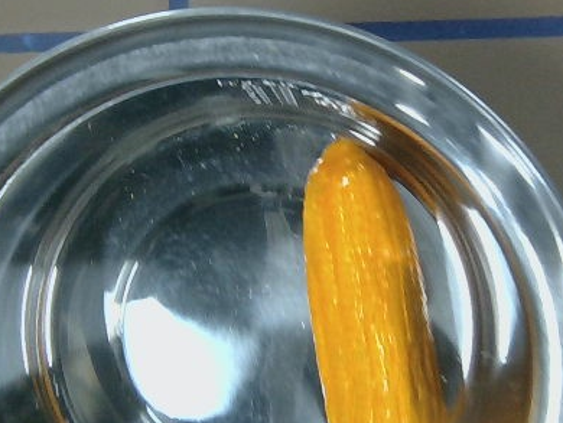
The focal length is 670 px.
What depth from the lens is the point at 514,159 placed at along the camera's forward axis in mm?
202

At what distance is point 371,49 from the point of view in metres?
0.203

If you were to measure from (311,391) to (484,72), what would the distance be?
0.176 m

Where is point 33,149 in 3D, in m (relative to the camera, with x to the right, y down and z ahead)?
(-0.083, -0.021, 0.229)

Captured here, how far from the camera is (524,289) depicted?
0.704 ft

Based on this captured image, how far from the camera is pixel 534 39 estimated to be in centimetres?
32.1

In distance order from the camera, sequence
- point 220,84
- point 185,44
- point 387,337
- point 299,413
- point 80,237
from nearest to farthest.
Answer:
point 185,44 < point 220,84 < point 387,337 < point 80,237 < point 299,413

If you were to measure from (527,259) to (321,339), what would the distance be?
0.093 meters

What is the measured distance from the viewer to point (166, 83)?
222 millimetres

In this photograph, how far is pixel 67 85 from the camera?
0.706 ft

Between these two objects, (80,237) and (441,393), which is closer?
(441,393)

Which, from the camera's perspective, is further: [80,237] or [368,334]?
[80,237]

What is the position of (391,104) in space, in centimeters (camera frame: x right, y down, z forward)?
(3.5, -3.4, 20.8)

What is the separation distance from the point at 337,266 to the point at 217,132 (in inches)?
3.05

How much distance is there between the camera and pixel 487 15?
323mm

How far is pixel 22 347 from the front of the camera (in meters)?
0.272

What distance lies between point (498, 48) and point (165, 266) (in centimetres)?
19.3

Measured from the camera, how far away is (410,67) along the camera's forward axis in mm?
203

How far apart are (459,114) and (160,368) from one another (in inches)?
7.41

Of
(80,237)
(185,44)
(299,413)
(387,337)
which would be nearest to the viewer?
(185,44)

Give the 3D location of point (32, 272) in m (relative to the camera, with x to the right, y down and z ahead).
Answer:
(-0.098, 0.024, 0.268)

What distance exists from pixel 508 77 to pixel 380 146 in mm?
104

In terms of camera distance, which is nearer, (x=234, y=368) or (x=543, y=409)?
(x=543, y=409)
